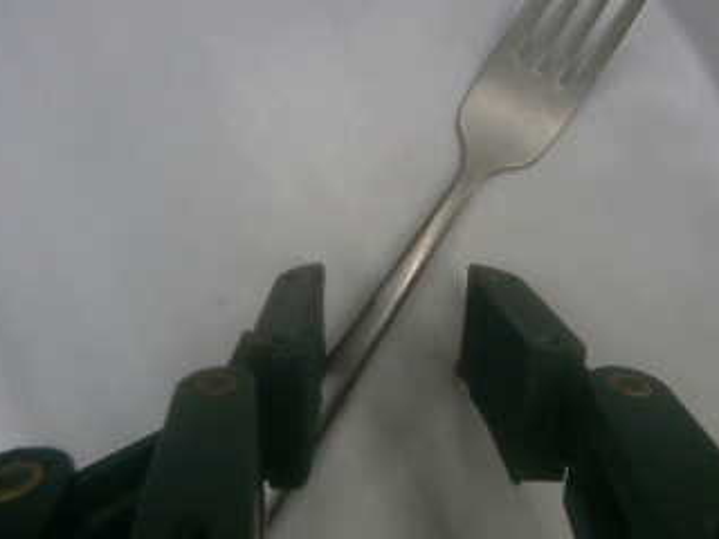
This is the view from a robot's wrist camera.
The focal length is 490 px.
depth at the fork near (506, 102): 117 mm
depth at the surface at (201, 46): 123 mm
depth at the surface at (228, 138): 120 mm
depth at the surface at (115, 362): 116 mm
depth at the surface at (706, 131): 115 mm
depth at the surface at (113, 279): 118 mm
